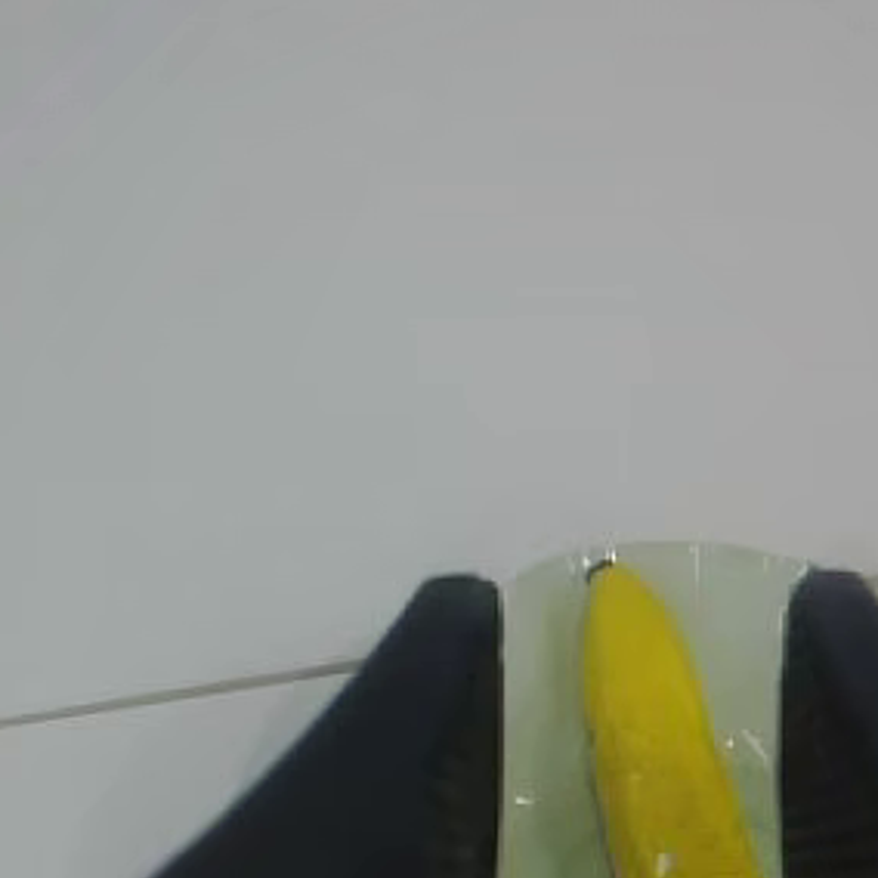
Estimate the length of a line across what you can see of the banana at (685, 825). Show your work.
Actual size ≈ 3.9 cm
Opposite edges: (610, 850), (737, 809)
Size in the image = √((737 − 610)² + (850 − 809)²) = 133 px
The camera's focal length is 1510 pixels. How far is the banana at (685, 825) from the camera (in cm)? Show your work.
Depth = focal length × actual size ÷ size in the image = 1510 × 3.9 ÷ 133 = 44.3 cm
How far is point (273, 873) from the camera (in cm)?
7.7
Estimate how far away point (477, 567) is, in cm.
55.9
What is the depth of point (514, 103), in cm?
83.5
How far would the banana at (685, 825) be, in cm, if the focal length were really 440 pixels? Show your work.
Depth = focal length × actual size ÷ size in the image = 440 × 3.9 ÷ 133 = 12.9 cm
